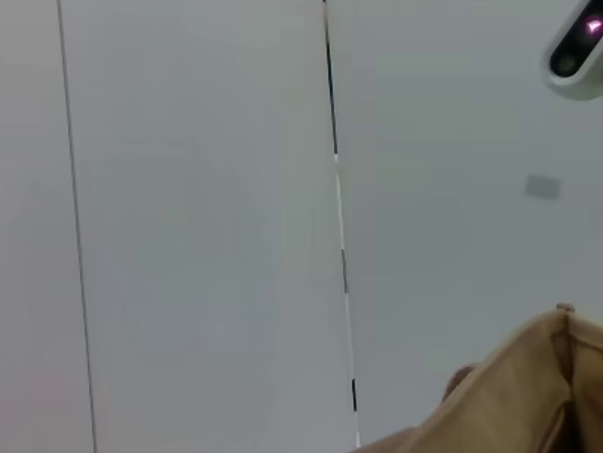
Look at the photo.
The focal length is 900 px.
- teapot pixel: No teapot in view
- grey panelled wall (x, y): (178,124)
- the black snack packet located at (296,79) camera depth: Not in view
